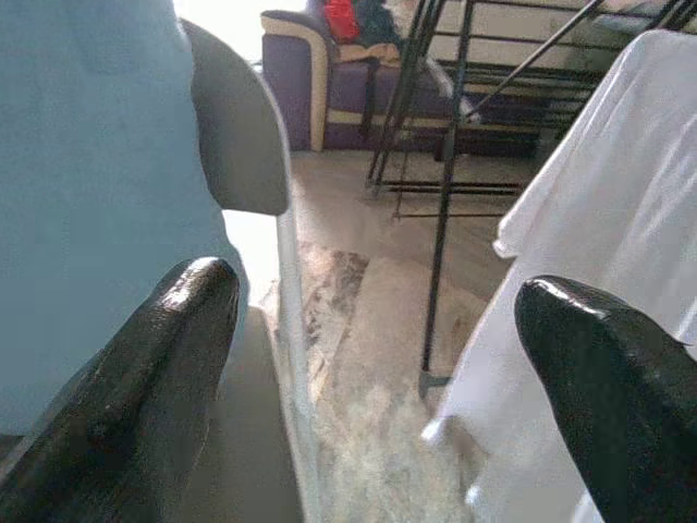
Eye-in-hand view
is the point at (398, 89) more distant from the lens than the point at (186, 295)
Answer yes or no.
Yes
How far is the point at (602, 421) from where the picture was taken, in cm? Leave out the unit.
7.2
Find the real distance, not the image one, between the point at (186, 295) and the point at (11, 126). Answer in cm. Leave out the unit.
32.5
From where this photo was taken, how far away is the point at (437, 375), in cm? Leave out the unit.
90.6
What depth would a depth sensor at the camera report for the point at (11, 126), in cm? Leave out the unit.
30.6
Checking: how far is the point at (5, 221) from my camera right now, in cm? Leave out the unit.
32.2
Is the point at (276, 385) more than 100 cm from where the picture was taken? Answer yes or no.
No
